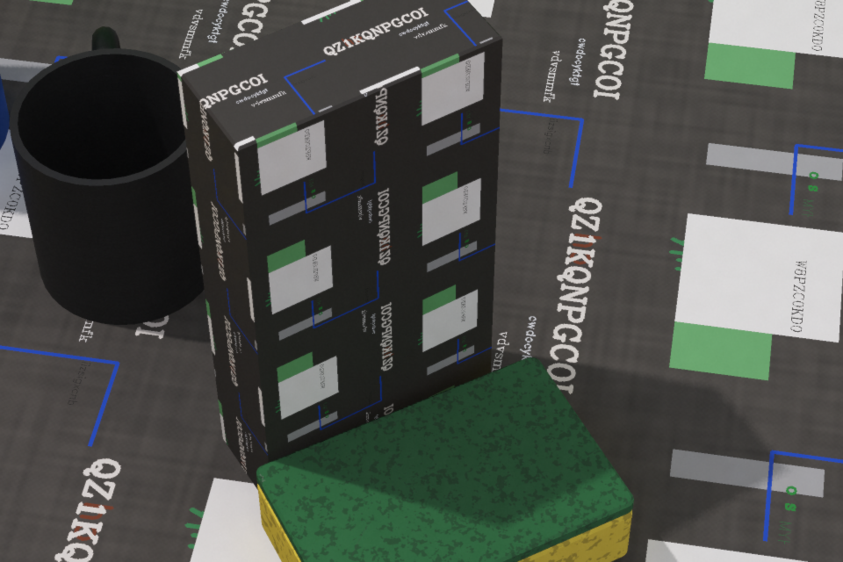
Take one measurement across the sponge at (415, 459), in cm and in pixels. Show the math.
Real size ≈ 11.3 cm
Edges: (276, 459), (608, 459)
Size in pixels = 608 − 276 = 332 px
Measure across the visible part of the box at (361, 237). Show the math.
Real size ≈ 9.7 cm
Edges: (200, 258), (495, 221)
Size in pixels = √((495 − 200)² + (258 − 221)²) = 297 px
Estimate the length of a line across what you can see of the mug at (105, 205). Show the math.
Real size ≈ 10.2 cm
Edges: (90, 51), (118, 324)
Size in pixels = √((118 − 90)² + (324 − 51)²) = 274 px
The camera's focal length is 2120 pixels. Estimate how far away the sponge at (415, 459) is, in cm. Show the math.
Distance = focal length × real size ÷ size in pixels = 2120 × 11.3 ÷ 332 = 72.2 cm
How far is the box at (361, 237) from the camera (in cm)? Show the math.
Distance = focal length × real size ÷ size in pixels = 2120 × 9.7 ÷ 297 = 69.2 cm
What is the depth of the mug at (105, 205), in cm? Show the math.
Distance = focal length × real size ÷ size in pixels = 2120 × 10.2 ÷ 274 = 78.9 cm
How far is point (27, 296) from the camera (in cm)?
80.9
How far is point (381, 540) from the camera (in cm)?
69.8
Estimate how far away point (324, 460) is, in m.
0.72
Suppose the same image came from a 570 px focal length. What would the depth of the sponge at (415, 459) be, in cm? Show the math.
Distance = focal length × real size ÷ size in pixels = 570 × 11.3 ÷ 332 = 19.4 cm
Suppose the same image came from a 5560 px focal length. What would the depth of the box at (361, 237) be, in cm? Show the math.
Distance = focal length × real size ÷ size in pixels = 5560 × 9.7 ÷ 297 = 181.6 cm
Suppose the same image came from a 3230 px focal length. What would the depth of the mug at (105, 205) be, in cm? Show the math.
Distance = focal length × real size ÷ size in pixels = 3230 × 10.2 ÷ 274 = 120.2 cm
